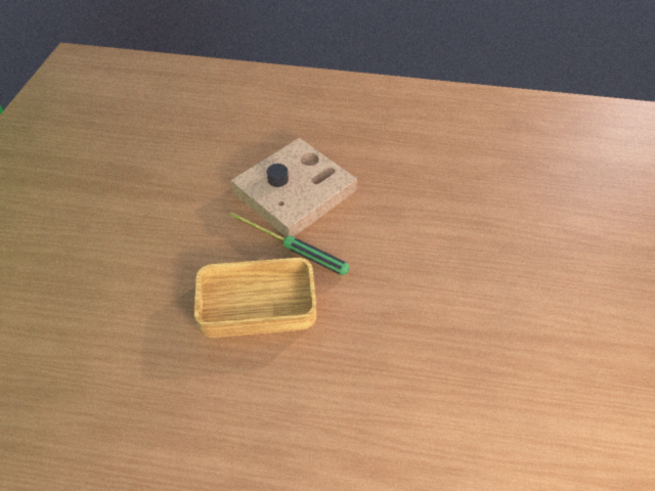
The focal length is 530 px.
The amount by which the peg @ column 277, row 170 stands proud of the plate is 1.2 centimetres.
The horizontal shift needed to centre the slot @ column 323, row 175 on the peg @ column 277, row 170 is 4.5 centimetres.
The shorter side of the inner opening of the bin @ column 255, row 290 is 5.4 centimetres.
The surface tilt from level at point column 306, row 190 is 0°.
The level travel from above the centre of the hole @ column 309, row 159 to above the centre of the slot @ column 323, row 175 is 2.8 centimetres.
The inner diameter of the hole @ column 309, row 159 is 2.0 centimetres.
